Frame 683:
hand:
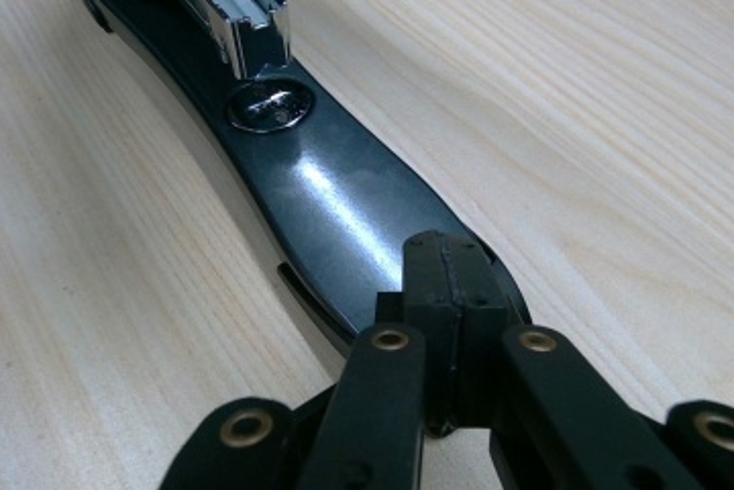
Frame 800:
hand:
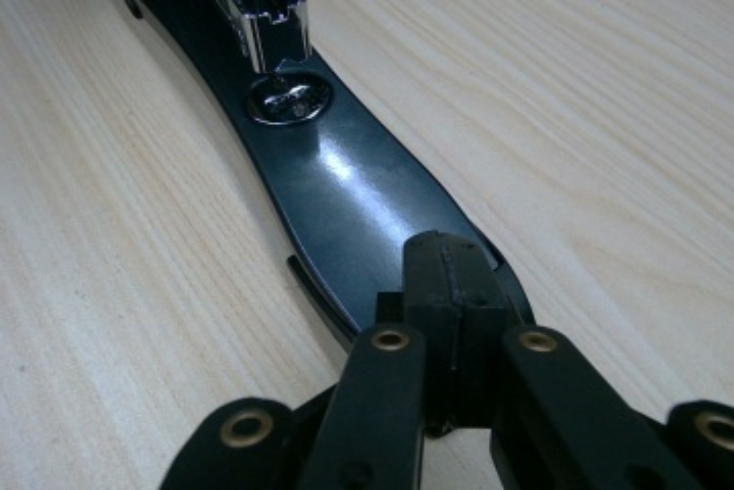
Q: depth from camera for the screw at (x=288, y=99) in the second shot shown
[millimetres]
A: The estimated depth of the screw at (x=288, y=99) in the second shot shown from the camera is 147 mm.
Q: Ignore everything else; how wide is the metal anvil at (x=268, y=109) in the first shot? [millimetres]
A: A grasp on the metal anvil at (x=268, y=109) in the first shot requires a jaw opening of about 26 mm.
